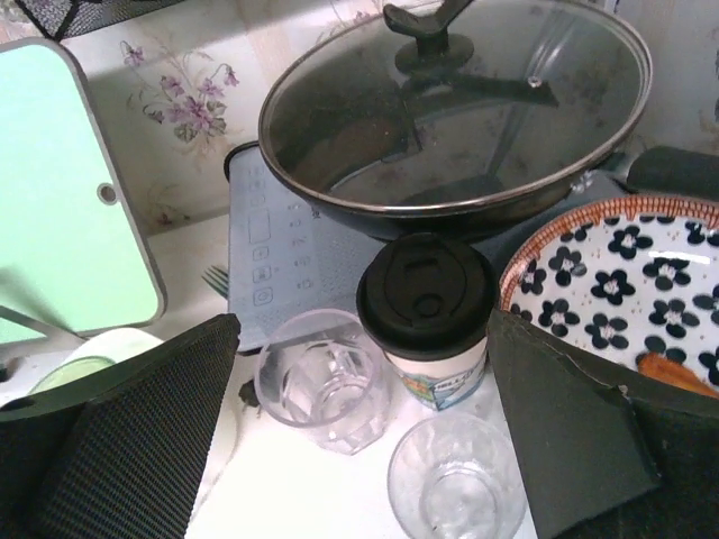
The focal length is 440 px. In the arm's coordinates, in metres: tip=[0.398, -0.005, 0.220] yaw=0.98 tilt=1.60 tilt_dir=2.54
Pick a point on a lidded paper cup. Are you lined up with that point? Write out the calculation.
Lidded paper cup: pixel (429, 316)
Going straight down, the gripper lands at: (424, 486)
Offset right in the image ≈ 0.023 m
Offset up in the image ≈ 0.059 m
Image right, in the arm's axes = (cos(yaw), sin(yaw)) = (cos(0.98), sin(0.98)) = (0.557, 0.830)
Image up, in the arm's axes = (-sin(yaw), cos(yaw)) = (-0.830, 0.557)
Move = offset right · image right + offset up · image up = 0.023 · (0.557, 0.830) + 0.059 · (-0.830, 0.557) = (-0.036, 0.052) m
Goal = tip + move = (0.398, -0.005) + (-0.036, 0.052) = (0.362, 0.047) m
Distance to move = √((-0.036)² + 0.052²) = 0.063 m
Lined up (within 0.02 m)? 0.063 ≥ 0.02, so no
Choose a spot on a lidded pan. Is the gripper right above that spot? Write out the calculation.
Lidded pan: pixel (461, 101)
Going straight down, the gripper lands at: (424, 486)
Offset right in the image ≈ 0.076 m
Offset up in the image ≈ 0.300 m
Image right, in the arm's axes = (cos(yaw), sin(yaw)) = (cos(0.98), sin(0.98)) = (0.557, 0.830)
Image up, in the arm's axes = (-sin(yaw), cos(yaw)) = (-0.830, 0.557)
Move = offset right · image right + offset up · image up = 0.076 · (0.557, 0.830) + 0.300 · (-0.830, 0.557) = (-0.207, 0.230) m
Goal = tip + move = (0.398, -0.005) + (-0.207, 0.230) = (0.191, 0.225) m
Distance to move = √((-0.207)² + 0.230²) = 0.309 m
Lined up (within 0.02 m)? 0.309 ≥ 0.02, so no
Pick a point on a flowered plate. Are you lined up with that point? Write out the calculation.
Flowered plate: pixel (612, 292)
Going straight down, the gripper lands at: (424, 486)
Offset right in the image ≈ 0.148 m
Offset up in the image ≈ 0.106 m
Image right, in the arm's axes = (cos(yaw), sin(yaw)) = (cos(0.98), sin(0.98)) = (0.557, 0.830)
Image up, in the arm's axes = (-sin(yaw), cos(yaw)) = (-0.830, 0.557)
Move = offset right · image right + offset up · image up = 0.148 · (0.557, 0.830) + 0.106 · (-0.830, 0.557) = (-0.006, 0.182) m
Goal = tip + move = (0.398, -0.005) + (-0.006, 0.182) = (0.392, 0.177) m
Distance to move = √((-0.006)² + 0.182²) = 0.182 m
Lined up (within 0.02 m)? 0.182 ≥ 0.02, so no
